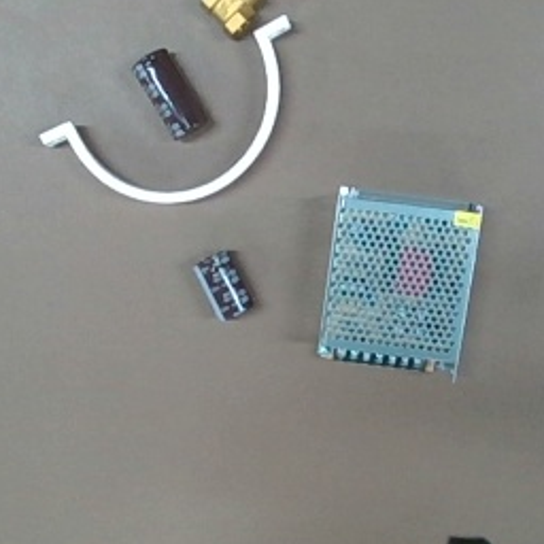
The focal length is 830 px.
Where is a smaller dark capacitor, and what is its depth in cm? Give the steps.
Pixel: (224, 287)
Edges: (211, 256), (237, 316)
Apparent span = sqrt((237 - 211)^2 + (316 - 256)^2) = 65 px
Physical span: about 4.9 cm
Distance from the camera = focal length * physical span / apparent span = 830 * 4.9 / 65 = 62.6 cm
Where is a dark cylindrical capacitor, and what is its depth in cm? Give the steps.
Pixel: (171, 92)
Edges: (147, 54), (195, 134)
Apparent span = sqrt((195 - 147)^2 + (134 - 54)^2) = 93 px
Physical span: about 6.6 cm
Distance from the camera = focal length * physical span / apparent span = 830 * 6.6 / 93 = 58.9 cm
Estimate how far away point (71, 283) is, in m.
0.635
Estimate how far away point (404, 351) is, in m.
0.597
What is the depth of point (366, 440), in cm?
64.4
